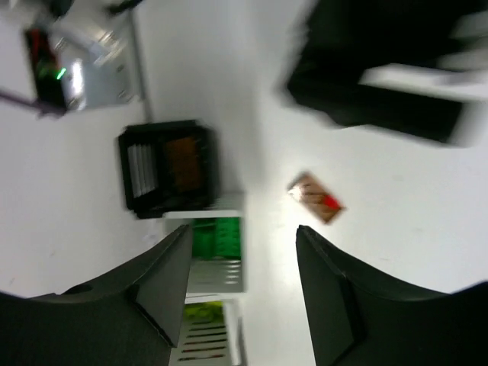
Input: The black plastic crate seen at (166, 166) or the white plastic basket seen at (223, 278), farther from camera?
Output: The black plastic crate
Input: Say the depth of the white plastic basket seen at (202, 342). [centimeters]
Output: 34.1 cm
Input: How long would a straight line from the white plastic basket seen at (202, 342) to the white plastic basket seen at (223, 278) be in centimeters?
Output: 9.3 cm
